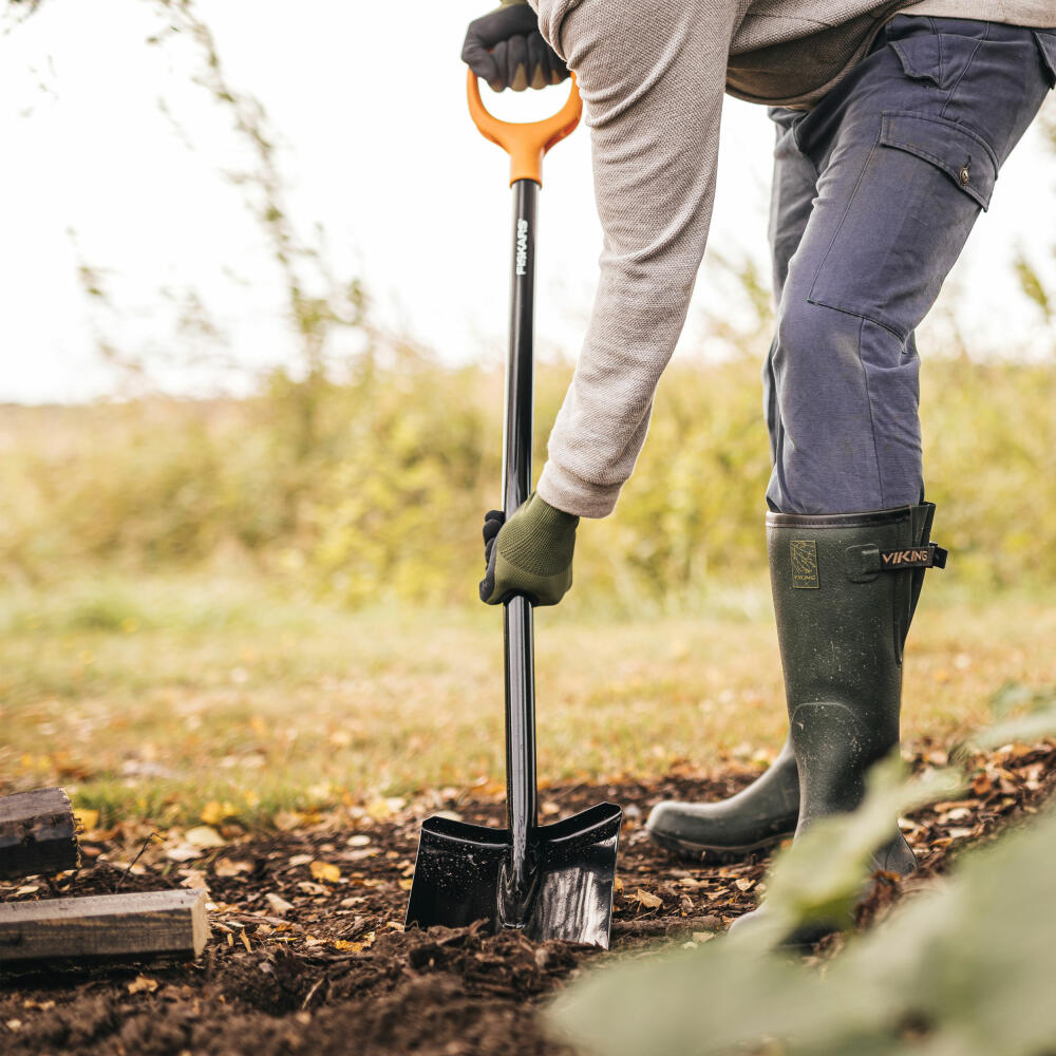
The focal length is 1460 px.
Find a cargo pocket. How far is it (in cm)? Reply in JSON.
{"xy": [905, 222], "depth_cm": 134.7}
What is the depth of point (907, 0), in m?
1.383
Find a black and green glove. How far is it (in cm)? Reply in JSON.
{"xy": [528, 553], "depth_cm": 147.3}
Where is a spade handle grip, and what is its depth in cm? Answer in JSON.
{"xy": [524, 132], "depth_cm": 165.1}
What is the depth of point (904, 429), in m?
1.363
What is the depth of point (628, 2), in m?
1.301
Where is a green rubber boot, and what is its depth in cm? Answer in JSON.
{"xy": [845, 652], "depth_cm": 135.4}
